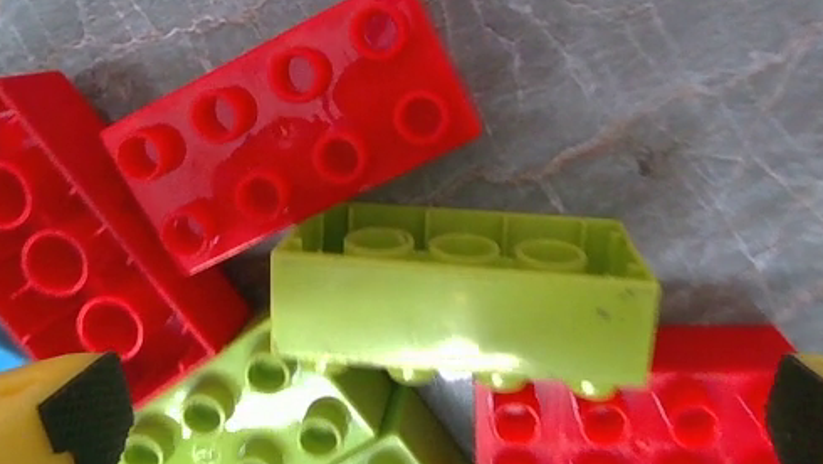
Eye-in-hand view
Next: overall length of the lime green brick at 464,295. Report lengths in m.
~0.064 meters
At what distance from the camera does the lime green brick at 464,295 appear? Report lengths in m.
~0.108 meters
